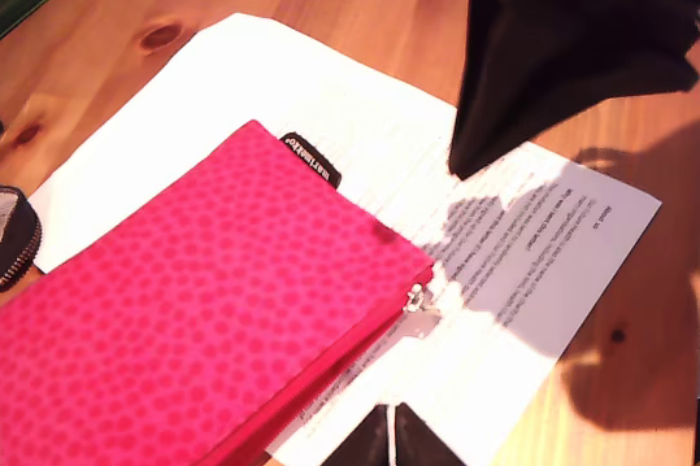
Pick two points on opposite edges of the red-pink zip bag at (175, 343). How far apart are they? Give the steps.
Actual size ≈ 12.1 cm
Edge pixels: (98, 240), (258, 454)
Apparent size = √((258 - 98)² + (454 - 240)²) = 267 px
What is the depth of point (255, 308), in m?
0.251
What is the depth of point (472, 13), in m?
0.205
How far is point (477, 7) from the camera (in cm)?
20.3
